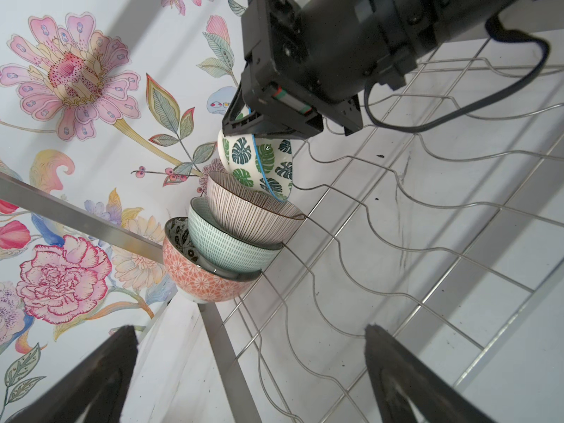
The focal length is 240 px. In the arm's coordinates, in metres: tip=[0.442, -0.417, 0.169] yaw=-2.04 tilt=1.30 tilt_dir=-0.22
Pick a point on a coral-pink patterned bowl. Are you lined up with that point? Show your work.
Coral-pink patterned bowl: pixel (201, 279)
Going straight down, the gripper lands at: (363, 380)
Offset right in the picture ≈ -0.097 m
Offset up in the picture ≈ 0.075 m
Picture right, in the arm's axes = (cos(yaw), sin(yaw)) = (cos(-2.04), sin(-2.04)) = (-0.452, -0.892)
Picture up, in the arm's axes = (-sin(yaw), cos(yaw)) = (0.892, -0.452)
Move = offset right × picture right + offset up × picture up = -0.097 × (-0.452, -0.892) + 0.075 × (0.892, -0.452) = (0.111, 0.053) m
New position = tip + move = (0.442, -0.417) + (0.111, 0.053) = (0.553, -0.364) m
Length of the move = √(0.111² + 0.053²) = 0.123 m
Lined up (within 0.02 m)? 0.123 ≥ 0.02, so no
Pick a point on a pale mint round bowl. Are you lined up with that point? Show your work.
Pale mint round bowl: pixel (236, 256)
Going straight down, the gripper lands at: (363, 380)
Offset right in the picture ≈ -0.067 m
Offset up in the picture ≈ 0.092 m
Picture right, in the arm's axes = (cos(yaw), sin(yaw)) = (cos(-2.04), sin(-2.04)) = (-0.452, -0.892)
Picture up, in the arm's axes = (-sin(yaw), cos(yaw)) = (0.892, -0.452)
Move = offset right × picture right + offset up × picture up = -0.067 × (-0.452, -0.892) + 0.092 × (0.892, -0.452) = (0.112, 0.018) m
New position = tip + move = (0.442, -0.417) + (0.112, 0.018) = (0.554, -0.399) m
Length of the move = √(0.112² + 0.018²) = 0.113 m
Lined up (within 0.02 m)? 0.113 ≥ 0.02, so no
